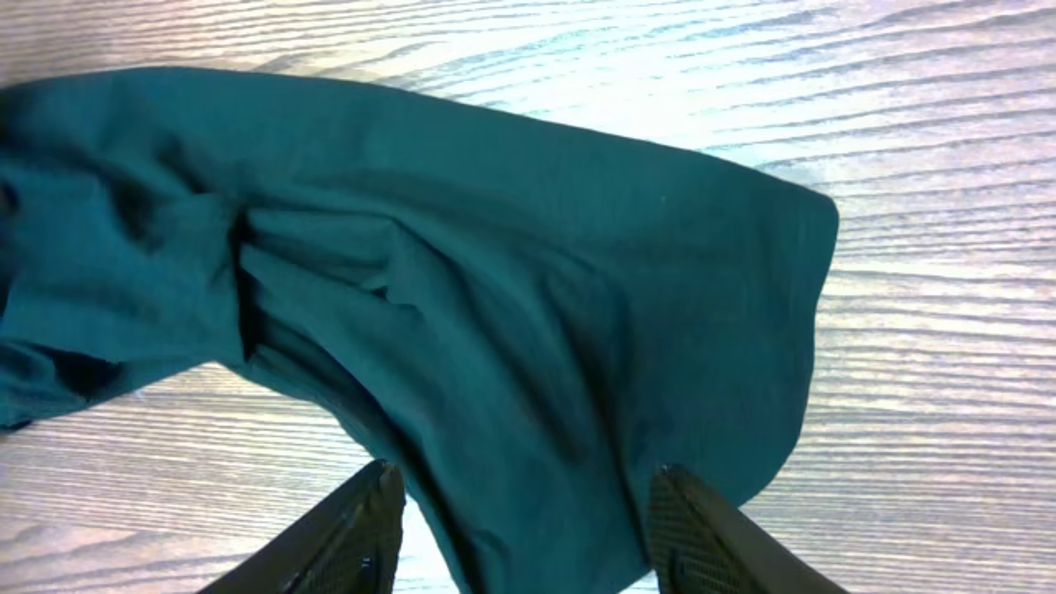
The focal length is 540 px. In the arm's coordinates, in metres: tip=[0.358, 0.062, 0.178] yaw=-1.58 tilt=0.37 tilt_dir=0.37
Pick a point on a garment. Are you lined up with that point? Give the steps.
Garment: pixel (515, 282)
Spot straight below the gripper: (574, 333)
Error right in the picture ≈ -0.030 m
Error up in the picture ≈ 0.025 m
Picture right, in the arm's axes = (cos(yaw), sin(yaw)) = (cos(-1.58), sin(-1.58)) = (-0.009, -1.000)
Picture up, in the arm's axes = (-sin(yaw), cos(yaw)) = (1.000, -0.009)
Move = error right · picture right + error up · picture up = -0.030 · (-0.009, -1.000) + 0.025 · (1.000, -0.009) = (0.025, 0.030) m
Target = tip + move = (0.358, 0.062) + (0.025, 0.030) = (0.383, 0.092) m
Length of the move = √(0.025² + 0.030²) = 0.039 m
Lined up (within 0.02 m)? 0.039 ≥ 0.02, so no
